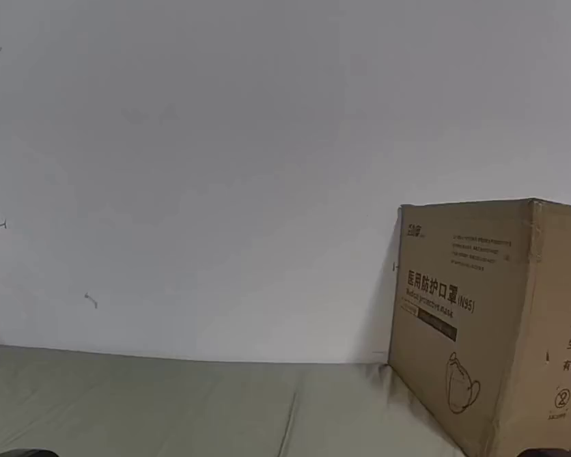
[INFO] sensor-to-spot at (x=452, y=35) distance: 111.8 cm
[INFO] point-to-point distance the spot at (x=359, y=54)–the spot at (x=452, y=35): 34.0 cm
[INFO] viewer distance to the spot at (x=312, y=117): 111.0 cm
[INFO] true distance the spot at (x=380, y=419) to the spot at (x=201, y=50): 109.9 cm
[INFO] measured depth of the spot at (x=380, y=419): 76.3 cm
